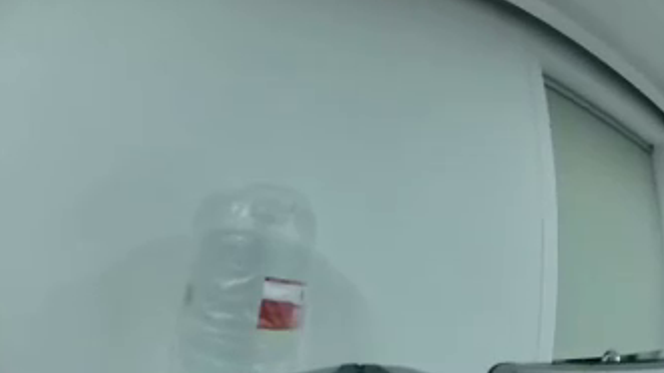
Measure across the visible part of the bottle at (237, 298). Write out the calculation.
Physical span ≈ 23.7 cm
Edge pixels: (186, 288), (304, 312)
Span in the image = sqrt((304 - 186)^2 + (312 - 288)^2) = 120 px
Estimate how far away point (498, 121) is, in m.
1.209
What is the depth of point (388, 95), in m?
1.067
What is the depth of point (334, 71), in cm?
102.5
